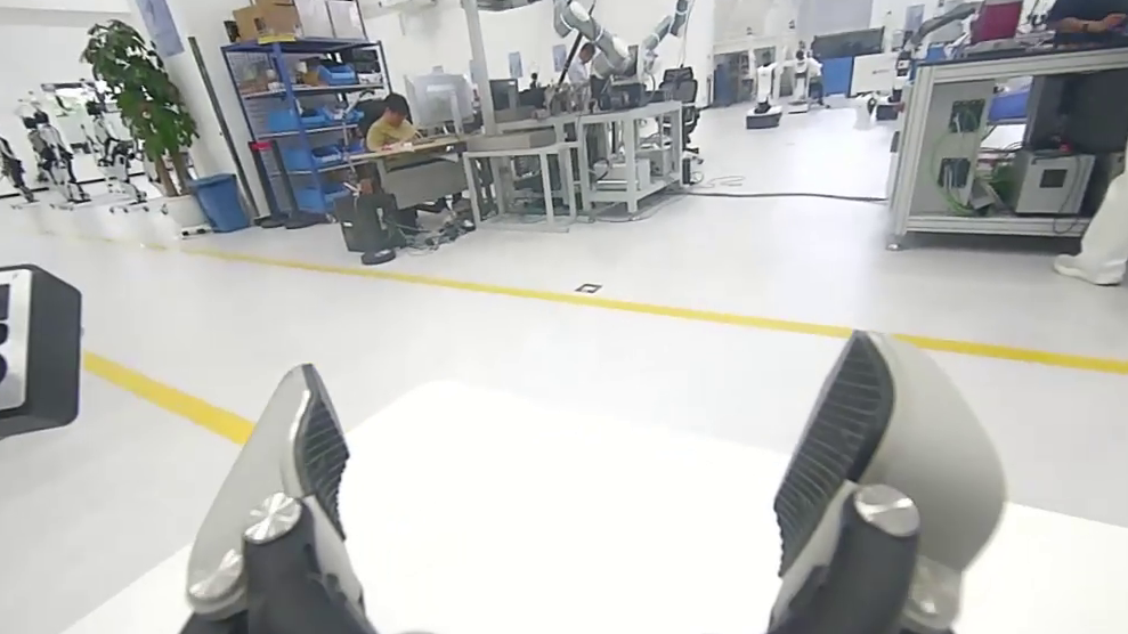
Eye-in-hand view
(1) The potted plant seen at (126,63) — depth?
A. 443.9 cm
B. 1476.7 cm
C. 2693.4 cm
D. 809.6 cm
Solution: A
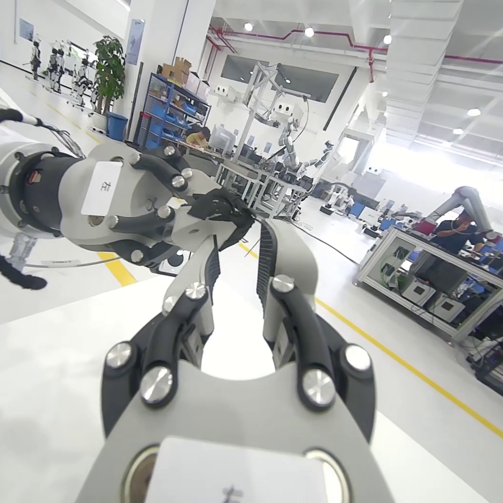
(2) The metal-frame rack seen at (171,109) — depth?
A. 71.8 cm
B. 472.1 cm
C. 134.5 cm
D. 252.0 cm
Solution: B
